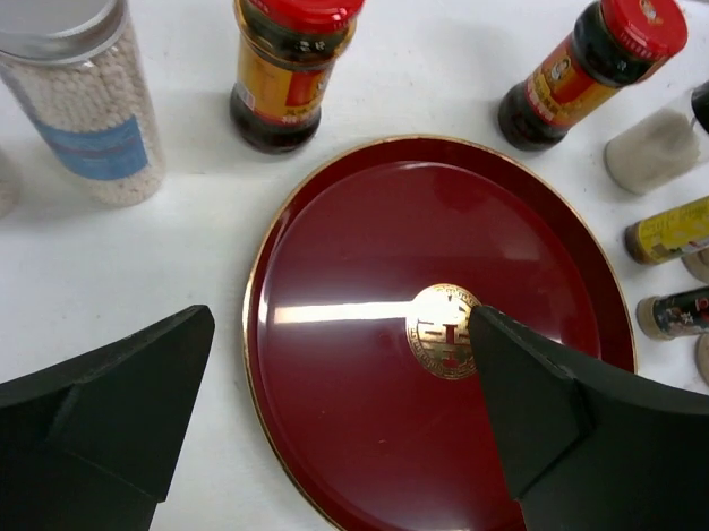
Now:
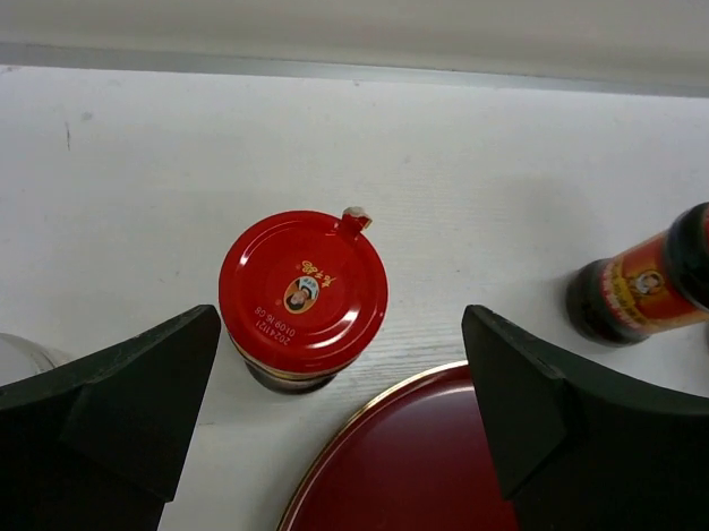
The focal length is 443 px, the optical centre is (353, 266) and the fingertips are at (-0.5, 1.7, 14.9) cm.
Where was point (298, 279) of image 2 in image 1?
out of view
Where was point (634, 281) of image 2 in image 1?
[550, 72]
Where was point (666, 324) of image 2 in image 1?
[573, 108]
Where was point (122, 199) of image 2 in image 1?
out of view
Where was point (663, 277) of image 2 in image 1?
[571, 59]
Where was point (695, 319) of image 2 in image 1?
[596, 100]
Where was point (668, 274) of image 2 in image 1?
[575, 55]
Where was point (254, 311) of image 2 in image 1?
out of view
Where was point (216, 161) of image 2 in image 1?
out of view
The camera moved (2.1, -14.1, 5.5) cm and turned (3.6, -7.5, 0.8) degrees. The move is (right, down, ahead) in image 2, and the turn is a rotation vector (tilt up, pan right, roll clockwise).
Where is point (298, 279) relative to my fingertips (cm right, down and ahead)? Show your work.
In image 1: out of view, so can't triangulate
Depth ≈ 17.0 cm
Right of the camera = (x − centre x) × depth ÷ focal length = (298 − 353) × 17.0 ÷ 443 = -2.1 cm
Down from the camera = (y − centre y) × depth ÷ focal length = (279 − 266) × 17.0 ÷ 443 = 0.5 cm
Offset = (right, down, depth) − fingertips = (-2.1, 0.5, 17.0) − (-0.5, 1.7, 14.9) = (-1.6, -1.2, 2.1) cm
Would closing now pinch that exact spot? no
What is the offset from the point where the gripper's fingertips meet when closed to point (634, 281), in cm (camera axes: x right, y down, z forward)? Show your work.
In image 1: (550, 72)
Lens distortion: small
Without the rotation = (550, 72) rotated by (-3.6, 7.5, -0.8) degrees = (615, 89)
Shift in y = 89 − 281 = -192 px
Pixels from centre = 89 − 266 = -177 px
Depth = (focal length × move down − pixels from centre × move ahead) ÷ shift = (443 × (-14.1) − (-177) × 5.5) ÷ (-192) = (-6246.3 − (-973.5)) ÷ (-192) = -5272.8 ÷ (-192) = 27.5 cm
Right of the camera ≈ 17.7 cm
Down from the camera ≈ 0.9 cm
Offset = (right, down, depth) − fingertips = (17.7, 0.9, 27.5) − (-0.5, 1.7, 14.9) = (18.2, -0.8, 12.6) cm
Would closing now pinch that exact spot? no
